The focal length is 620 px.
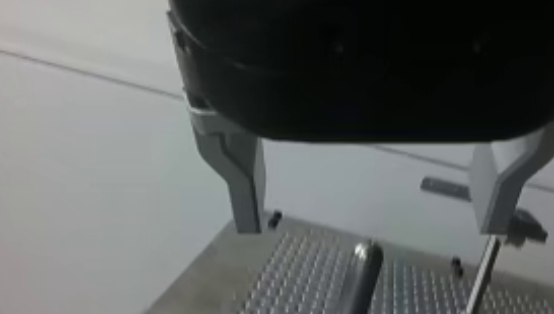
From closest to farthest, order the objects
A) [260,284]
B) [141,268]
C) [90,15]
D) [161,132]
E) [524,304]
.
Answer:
[260,284]
[524,304]
[161,132]
[141,268]
[90,15]

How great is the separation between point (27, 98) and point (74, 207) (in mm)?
231

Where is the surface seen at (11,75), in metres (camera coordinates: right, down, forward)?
(-0.509, -0.154, 1.245)

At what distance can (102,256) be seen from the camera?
1.298 m

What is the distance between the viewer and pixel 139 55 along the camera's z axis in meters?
1.457

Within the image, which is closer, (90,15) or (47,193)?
(47,193)

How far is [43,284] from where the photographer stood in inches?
52.77

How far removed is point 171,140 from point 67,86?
0.726 ft

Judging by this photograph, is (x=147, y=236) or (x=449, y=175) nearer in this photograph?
(x=449, y=175)

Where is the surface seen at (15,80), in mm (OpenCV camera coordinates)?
(-501, -147, 1245)

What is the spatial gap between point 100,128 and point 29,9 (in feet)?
1.471

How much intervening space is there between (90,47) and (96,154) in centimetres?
35.0

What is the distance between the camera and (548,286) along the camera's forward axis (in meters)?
0.670

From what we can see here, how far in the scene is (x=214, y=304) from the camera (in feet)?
1.554

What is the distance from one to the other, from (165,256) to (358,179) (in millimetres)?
429

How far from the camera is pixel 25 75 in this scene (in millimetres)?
1239

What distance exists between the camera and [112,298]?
4.321 feet

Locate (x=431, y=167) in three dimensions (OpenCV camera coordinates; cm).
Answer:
(28.4, 1.8, 112.0)

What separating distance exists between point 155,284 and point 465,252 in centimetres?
63.3

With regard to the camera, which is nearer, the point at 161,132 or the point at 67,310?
the point at 161,132

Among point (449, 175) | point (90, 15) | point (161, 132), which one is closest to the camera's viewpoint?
point (449, 175)

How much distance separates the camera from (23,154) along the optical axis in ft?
4.192

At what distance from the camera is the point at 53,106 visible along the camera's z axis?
1.241 metres
